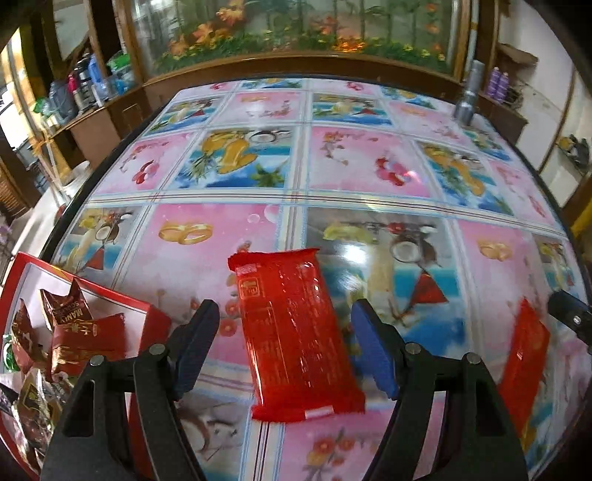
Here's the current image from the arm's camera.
the spot at [108, 167] depth	27.1 cm
the spot at [234, 67]/the spot at [373, 217] farther from lens	the spot at [234, 67]
the spot at [455, 256] depth estimate	14.9 cm
the spot at [479, 219] camera distance	17.0 cm
the spot at [403, 248] camera distance	15.8 cm
d(the spot at [234, 67], the spot at [88, 241])	108.7 cm
the spot at [88, 241] depth	18.5 cm
